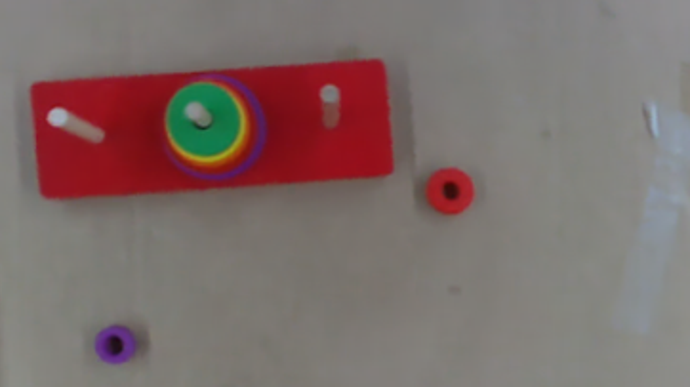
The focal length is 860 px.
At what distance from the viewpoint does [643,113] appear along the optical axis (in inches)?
18.06

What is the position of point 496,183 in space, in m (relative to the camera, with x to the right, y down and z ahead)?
(0.080, -0.005, 0.454)

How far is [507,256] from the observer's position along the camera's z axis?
452 mm

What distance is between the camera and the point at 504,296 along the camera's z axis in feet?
1.480

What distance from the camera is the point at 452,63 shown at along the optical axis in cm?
45.8

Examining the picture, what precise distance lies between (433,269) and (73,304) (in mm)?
189

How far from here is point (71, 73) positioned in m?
0.453

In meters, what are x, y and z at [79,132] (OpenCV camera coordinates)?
(-0.125, -0.028, 0.408)

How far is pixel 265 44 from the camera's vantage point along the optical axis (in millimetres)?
456

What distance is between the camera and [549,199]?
1.491 ft

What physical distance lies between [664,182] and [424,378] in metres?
0.164

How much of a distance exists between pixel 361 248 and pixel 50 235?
0.161 metres

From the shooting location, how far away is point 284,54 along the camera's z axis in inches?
17.96

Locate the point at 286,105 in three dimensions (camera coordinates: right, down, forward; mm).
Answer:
(-30, -45, 444)

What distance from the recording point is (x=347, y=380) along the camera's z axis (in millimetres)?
448

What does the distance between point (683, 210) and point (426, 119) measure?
144 mm

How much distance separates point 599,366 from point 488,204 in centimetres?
10.4

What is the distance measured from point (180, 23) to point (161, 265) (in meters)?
0.126
